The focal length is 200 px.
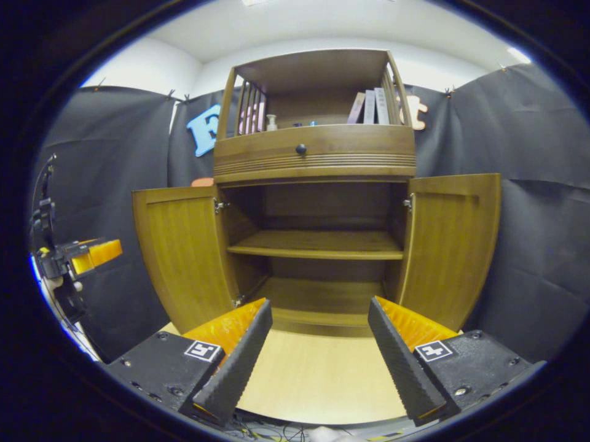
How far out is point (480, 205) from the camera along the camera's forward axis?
17.2cm

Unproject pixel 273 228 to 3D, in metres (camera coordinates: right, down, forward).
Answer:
(-0.101, 0.041, 0.925)

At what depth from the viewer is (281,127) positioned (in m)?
0.899

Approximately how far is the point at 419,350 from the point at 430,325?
0.032 m

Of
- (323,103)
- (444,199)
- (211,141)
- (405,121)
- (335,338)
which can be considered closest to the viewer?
(444,199)

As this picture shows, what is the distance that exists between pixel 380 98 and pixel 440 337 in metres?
0.859

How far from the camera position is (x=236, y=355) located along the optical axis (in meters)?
0.072

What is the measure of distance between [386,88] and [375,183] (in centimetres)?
50.1

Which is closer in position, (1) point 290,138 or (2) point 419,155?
(1) point 290,138

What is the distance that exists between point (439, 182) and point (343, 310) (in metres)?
0.607

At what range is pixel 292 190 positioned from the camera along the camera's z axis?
93.1 centimetres

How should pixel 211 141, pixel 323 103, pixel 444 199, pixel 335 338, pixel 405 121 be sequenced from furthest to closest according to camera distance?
1. pixel 211 141
2. pixel 323 103
3. pixel 335 338
4. pixel 405 121
5. pixel 444 199

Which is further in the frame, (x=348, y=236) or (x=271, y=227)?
(x=271, y=227)

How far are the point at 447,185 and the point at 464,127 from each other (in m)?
1.081

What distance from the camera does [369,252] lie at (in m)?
0.529

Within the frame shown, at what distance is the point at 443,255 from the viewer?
0.927ft

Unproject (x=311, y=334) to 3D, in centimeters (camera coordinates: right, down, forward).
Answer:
(5.1, 49.1, 63.0)

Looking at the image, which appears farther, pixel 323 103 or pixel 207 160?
pixel 207 160

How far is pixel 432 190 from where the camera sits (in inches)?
12.56

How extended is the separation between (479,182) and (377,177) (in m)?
0.287

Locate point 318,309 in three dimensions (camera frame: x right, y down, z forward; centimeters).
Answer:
(8.3, 38.6, 68.4)

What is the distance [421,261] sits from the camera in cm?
37.5

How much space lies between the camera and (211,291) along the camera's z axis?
56.0 cm
